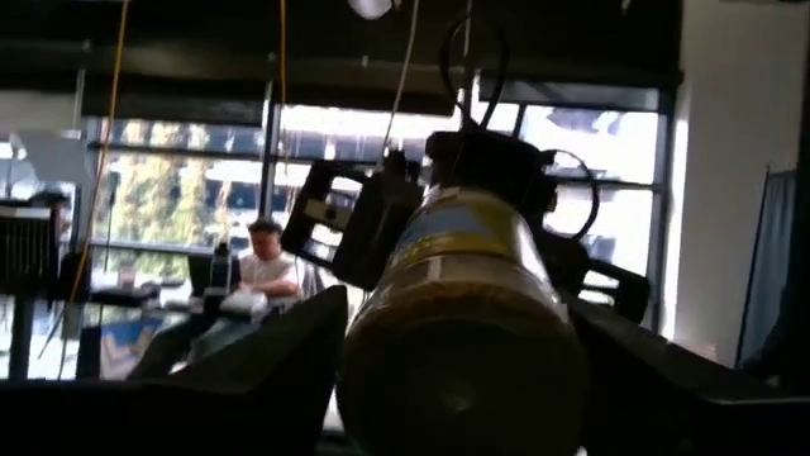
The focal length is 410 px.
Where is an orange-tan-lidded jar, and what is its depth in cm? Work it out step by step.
Pixel: (462, 374)
Endpoints: (353, 322), (567, 322)
Size in the image = 567 - 353 = 214 px
Real size ≈ 3.7 cm
Depth = focal length × real size / size in the image = 410 × 3.7 / 214 = 7.1 cm
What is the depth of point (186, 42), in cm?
281.3
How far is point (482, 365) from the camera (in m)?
0.07
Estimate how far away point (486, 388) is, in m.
0.07
